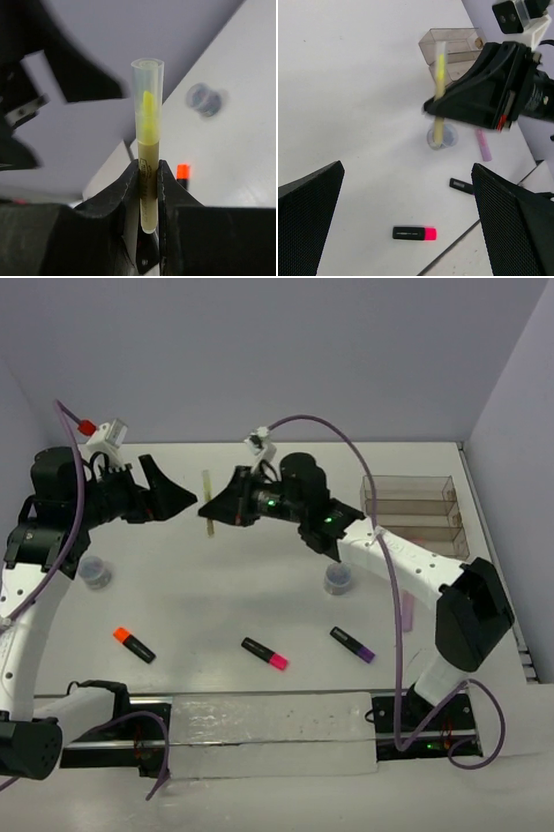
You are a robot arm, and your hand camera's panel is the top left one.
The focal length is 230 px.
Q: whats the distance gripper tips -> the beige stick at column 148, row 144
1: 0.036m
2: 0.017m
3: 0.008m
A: 1
